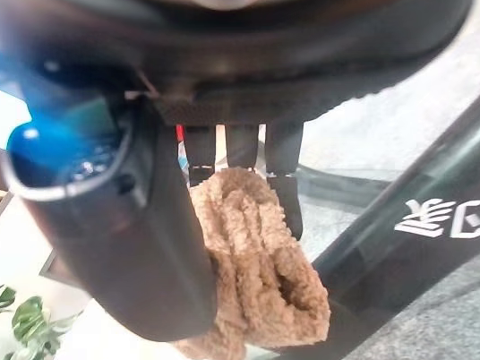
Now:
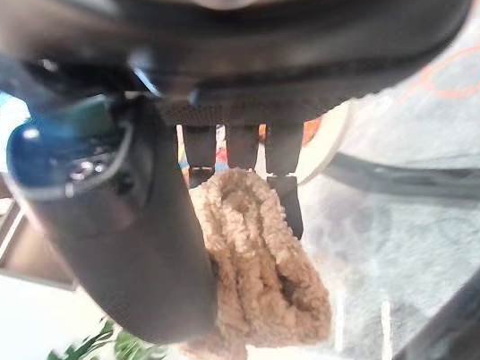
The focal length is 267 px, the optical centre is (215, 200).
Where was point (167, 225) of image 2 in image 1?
on the gripper
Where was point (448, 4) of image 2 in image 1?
on the gripper
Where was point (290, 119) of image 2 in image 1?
on the gripper
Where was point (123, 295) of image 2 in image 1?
on the gripper
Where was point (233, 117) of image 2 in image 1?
on the gripper
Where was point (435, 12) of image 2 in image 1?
on the gripper
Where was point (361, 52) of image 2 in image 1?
on the gripper
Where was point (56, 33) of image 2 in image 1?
on the gripper
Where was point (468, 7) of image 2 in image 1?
on the gripper
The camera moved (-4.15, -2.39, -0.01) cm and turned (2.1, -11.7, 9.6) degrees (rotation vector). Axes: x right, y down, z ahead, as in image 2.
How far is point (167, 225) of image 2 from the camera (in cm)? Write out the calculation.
In image 1: it moves with the camera, so can't triangulate
Depth by eye: about 6.0 cm
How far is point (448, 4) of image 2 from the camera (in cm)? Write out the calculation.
In image 1: it moves with the camera, so can't triangulate
Depth by eye: about 4.2 cm
